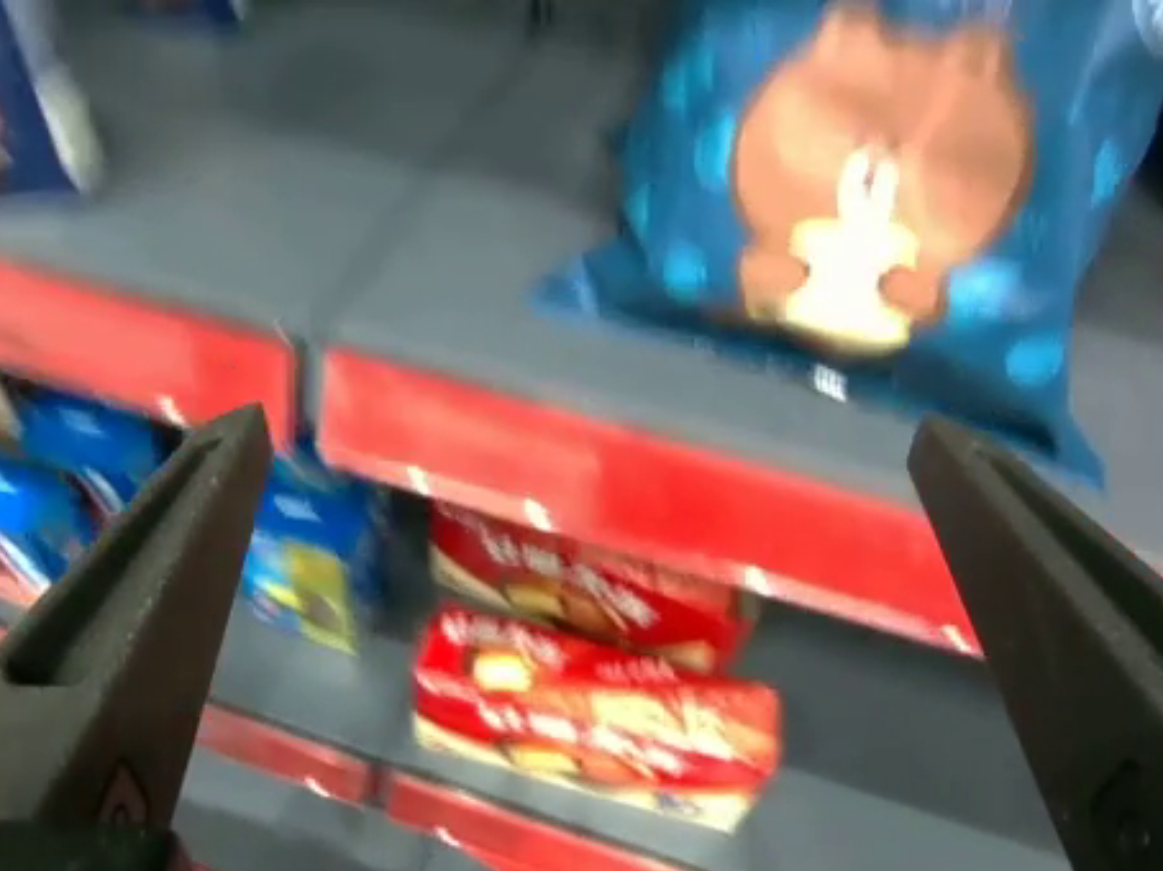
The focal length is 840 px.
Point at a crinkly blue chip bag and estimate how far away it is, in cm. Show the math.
Pixel: (885, 144)
Edges: (627, 140), (1102, 232)
Apparent span = sqrt((1102 - 627)^2 + (232 - 140)^2) = 484 px
Actual span ≈ 15.3 cm
Distance from the camera = focal length * actual span / apparent span = 840 * 15.3 / 484 = 26.6 cm
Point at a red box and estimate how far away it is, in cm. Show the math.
Pixel: (554, 705)
Edges: (413, 671), (775, 765)
Apparent span = sqrt((775 - 413)^2 + (765 - 671)^2) = 374 px
Actual span ≈ 23.6 cm
Distance from the camera = focal length * actual span / apparent span = 840 * 23.6 / 374 = 53.0 cm
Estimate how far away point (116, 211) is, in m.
0.344
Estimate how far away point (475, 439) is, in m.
0.301
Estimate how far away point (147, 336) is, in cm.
31.5
